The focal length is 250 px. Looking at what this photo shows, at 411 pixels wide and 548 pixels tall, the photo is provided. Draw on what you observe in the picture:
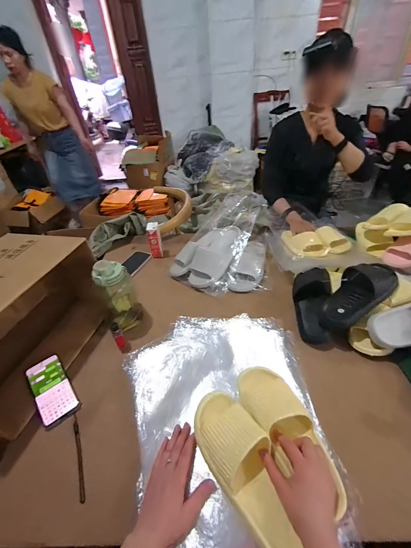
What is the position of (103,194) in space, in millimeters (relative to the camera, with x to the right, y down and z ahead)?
(-990, -772, 2423)

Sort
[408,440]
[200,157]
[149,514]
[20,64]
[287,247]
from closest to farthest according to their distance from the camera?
1. [149,514]
2. [408,440]
3. [287,247]
4. [20,64]
5. [200,157]

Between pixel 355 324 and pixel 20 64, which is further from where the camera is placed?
pixel 20 64

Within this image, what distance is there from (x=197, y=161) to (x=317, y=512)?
272.1 centimetres

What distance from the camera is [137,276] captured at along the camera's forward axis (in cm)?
94.7

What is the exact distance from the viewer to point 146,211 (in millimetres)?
2293

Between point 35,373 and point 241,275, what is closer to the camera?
point 35,373

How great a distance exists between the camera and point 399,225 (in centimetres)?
82.4

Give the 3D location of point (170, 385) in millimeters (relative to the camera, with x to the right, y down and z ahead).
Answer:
(-79, 254, 565)

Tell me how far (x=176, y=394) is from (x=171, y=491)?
0.549ft

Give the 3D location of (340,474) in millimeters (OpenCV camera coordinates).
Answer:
(241, 358, 446)

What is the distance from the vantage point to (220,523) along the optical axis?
399 mm

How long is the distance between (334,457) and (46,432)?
1.938ft

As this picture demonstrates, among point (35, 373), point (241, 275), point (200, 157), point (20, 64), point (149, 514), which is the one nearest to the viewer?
point (149, 514)

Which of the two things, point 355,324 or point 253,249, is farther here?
point 253,249

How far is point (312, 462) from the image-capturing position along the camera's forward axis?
41.7 centimetres

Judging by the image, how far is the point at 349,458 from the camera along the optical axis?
0.567 meters

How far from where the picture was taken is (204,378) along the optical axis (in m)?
0.571

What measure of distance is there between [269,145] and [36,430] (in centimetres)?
138.5

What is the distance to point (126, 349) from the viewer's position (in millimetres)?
671

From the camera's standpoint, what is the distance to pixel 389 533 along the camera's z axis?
0.467 m

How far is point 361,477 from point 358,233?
819 millimetres

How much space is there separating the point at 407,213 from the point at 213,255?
657 mm
